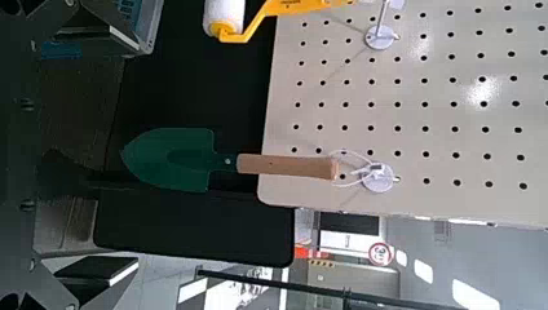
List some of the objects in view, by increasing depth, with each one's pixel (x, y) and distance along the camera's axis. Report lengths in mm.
1. white round hook: [380, 180], 301 mm
2. white pegboard: [456, 106], 303 mm
3. white round hook: [381, 40], 338 mm

